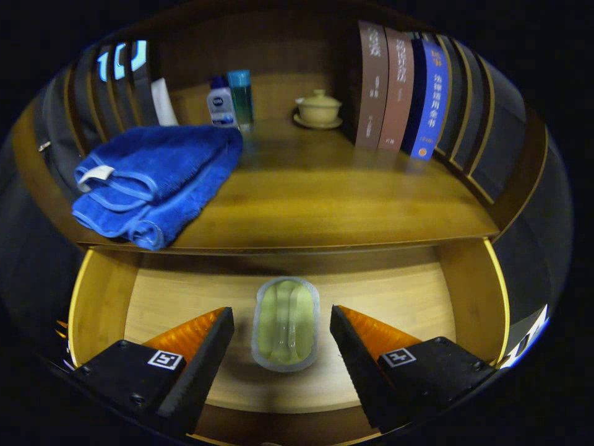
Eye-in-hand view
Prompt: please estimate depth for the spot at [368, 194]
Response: approx. 19.4 centimeters

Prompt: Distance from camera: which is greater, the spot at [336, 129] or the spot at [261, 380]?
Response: the spot at [336, 129]

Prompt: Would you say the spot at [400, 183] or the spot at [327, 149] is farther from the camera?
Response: the spot at [327, 149]

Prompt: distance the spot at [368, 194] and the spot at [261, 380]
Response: approx. 26.3 centimeters

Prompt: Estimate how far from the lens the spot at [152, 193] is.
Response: approx. 13.1 centimeters

